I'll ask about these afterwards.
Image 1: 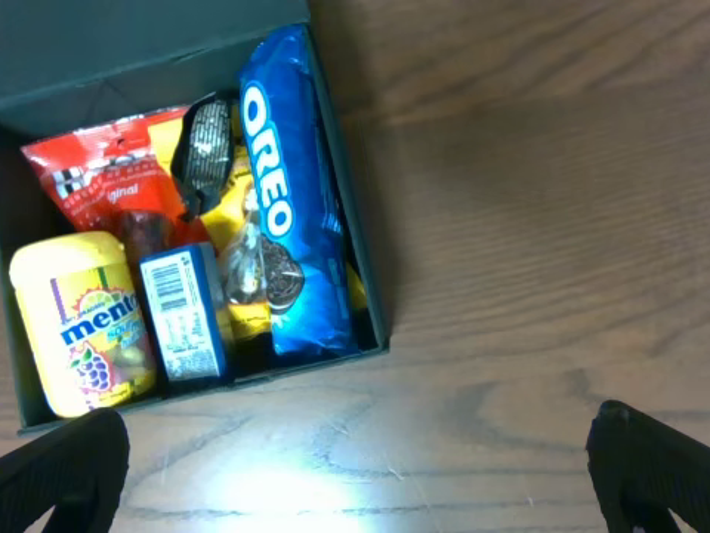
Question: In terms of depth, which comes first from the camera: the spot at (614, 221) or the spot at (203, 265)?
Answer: the spot at (203, 265)

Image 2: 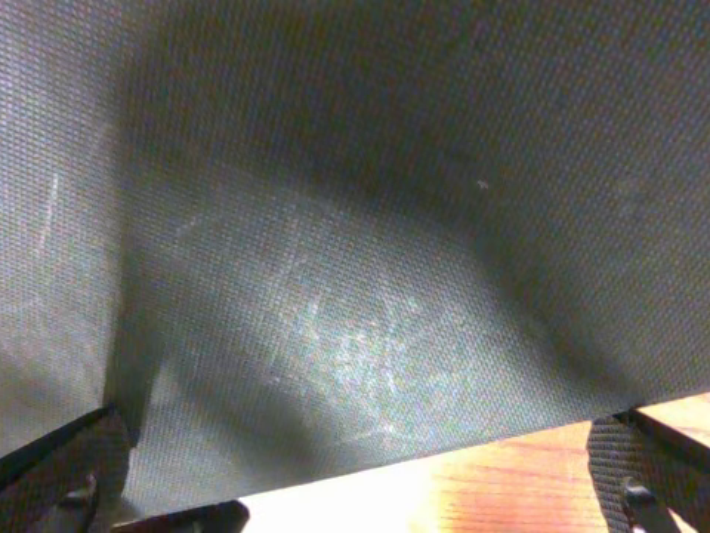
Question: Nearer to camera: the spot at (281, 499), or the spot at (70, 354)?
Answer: the spot at (70, 354)

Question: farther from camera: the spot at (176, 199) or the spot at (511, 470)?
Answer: the spot at (511, 470)

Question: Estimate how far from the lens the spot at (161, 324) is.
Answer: 9.4 cm

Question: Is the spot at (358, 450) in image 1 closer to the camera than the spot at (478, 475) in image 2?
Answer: no

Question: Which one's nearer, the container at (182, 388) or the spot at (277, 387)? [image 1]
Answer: the container at (182, 388)

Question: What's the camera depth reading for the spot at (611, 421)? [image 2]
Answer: 8.6 cm

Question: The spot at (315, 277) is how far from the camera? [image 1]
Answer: 23.5 cm

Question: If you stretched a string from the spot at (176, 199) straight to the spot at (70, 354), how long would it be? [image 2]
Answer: 4.3 cm

